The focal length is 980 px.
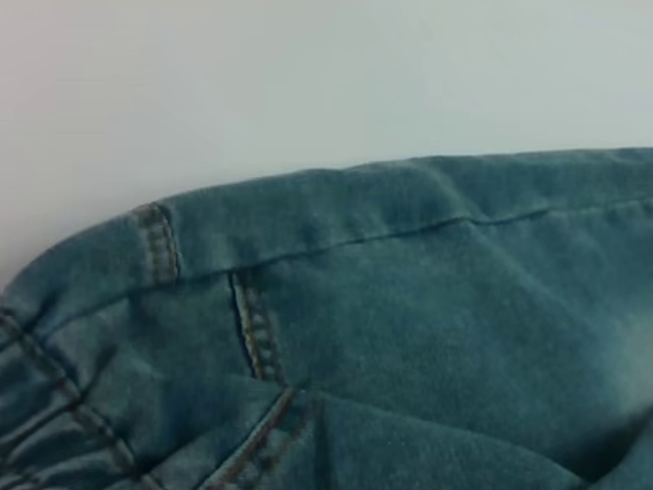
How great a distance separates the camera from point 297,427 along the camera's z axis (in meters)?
0.25

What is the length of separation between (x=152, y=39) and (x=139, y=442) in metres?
0.18

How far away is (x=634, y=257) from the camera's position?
0.43 meters

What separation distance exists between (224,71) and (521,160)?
5.21 inches

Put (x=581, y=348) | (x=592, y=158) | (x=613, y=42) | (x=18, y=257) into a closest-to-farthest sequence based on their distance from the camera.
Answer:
1. (x=18, y=257)
2. (x=581, y=348)
3. (x=592, y=158)
4. (x=613, y=42)

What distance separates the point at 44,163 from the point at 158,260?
0.06 meters

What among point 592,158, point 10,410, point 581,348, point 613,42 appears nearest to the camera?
point 10,410

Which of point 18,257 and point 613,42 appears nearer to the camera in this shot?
point 18,257

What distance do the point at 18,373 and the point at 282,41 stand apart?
0.701 feet

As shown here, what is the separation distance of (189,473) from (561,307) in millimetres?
197

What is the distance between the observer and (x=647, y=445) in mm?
318

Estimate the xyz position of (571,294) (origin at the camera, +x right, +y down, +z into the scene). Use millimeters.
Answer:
(98, 20, 391)

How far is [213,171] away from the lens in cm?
34.2

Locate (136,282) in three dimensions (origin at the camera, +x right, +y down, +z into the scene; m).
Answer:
(-0.053, 0.011, 0.276)

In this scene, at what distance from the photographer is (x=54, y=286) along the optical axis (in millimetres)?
258

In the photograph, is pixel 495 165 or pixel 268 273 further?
pixel 495 165

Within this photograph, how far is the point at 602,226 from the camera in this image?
43.3cm

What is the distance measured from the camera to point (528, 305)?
0.37 meters

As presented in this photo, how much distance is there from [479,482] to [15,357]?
124 mm

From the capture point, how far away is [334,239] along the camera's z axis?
0.34 meters

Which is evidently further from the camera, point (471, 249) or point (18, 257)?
point (471, 249)

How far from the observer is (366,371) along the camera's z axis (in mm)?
309

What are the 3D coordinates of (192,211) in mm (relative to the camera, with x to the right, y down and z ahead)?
(-40, -10, 295)
